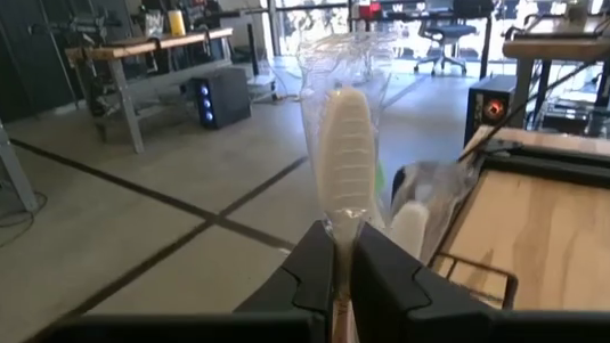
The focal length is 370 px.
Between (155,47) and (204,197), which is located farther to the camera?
(155,47)

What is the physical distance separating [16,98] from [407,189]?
472.7cm

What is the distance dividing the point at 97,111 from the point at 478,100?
3097mm

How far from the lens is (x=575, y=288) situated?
1.090 feet

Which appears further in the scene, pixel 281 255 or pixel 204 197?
pixel 204 197

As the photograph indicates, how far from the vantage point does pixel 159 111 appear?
342.9cm

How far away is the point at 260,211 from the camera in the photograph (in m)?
2.076

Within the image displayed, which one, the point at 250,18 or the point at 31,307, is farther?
the point at 250,18

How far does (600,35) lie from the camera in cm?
140.2

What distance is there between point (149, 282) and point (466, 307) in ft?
5.881

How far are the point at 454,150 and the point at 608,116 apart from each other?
90.6 centimetres

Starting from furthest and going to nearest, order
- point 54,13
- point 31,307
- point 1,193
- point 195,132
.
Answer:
point 54,13 → point 195,132 → point 1,193 → point 31,307

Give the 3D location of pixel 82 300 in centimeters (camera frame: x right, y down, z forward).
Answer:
(-94.5, 54.8, 157.7)

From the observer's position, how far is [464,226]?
432 millimetres

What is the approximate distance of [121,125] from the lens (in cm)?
345.6

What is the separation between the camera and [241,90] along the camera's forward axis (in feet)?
11.195

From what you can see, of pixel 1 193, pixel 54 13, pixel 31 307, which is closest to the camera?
pixel 31 307

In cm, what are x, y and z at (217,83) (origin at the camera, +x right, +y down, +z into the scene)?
(-76.3, -76.4, 320.0)

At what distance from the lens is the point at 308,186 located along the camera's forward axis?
2284 millimetres

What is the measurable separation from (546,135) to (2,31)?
187.69 inches

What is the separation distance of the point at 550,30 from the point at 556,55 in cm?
27.5

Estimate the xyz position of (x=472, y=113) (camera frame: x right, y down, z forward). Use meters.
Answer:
(0.994, -0.345, 2.169)

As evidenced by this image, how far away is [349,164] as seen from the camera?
89 mm
